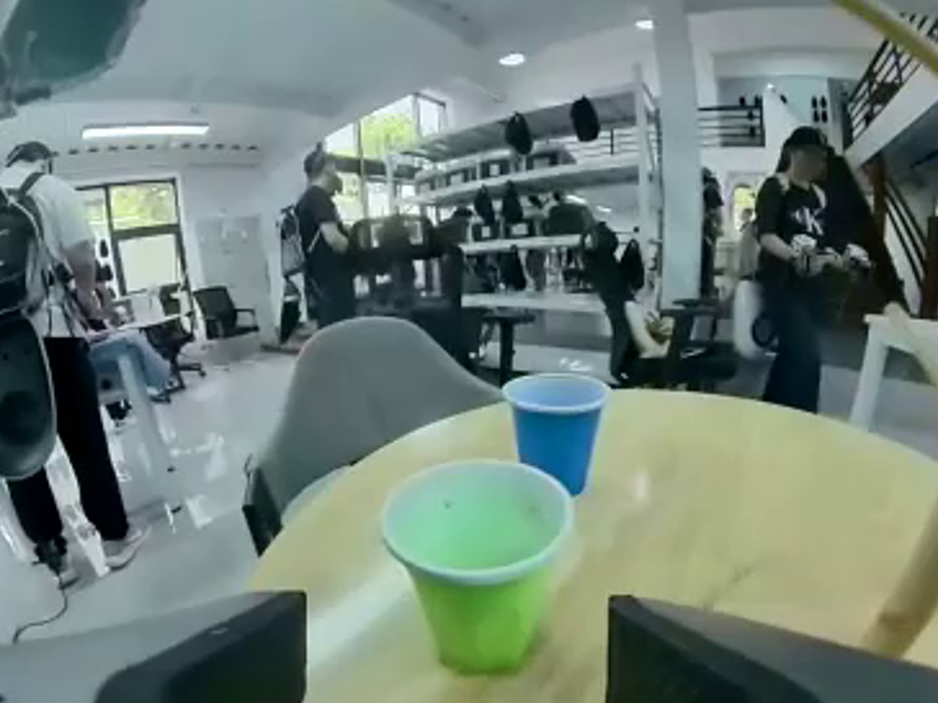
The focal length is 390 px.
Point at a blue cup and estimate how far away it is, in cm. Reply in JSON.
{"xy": [557, 431], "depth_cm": 24.7}
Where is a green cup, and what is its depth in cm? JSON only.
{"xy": [475, 557], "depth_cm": 18.1}
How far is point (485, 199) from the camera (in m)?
2.430
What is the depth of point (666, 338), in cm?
165.4
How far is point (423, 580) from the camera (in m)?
0.139
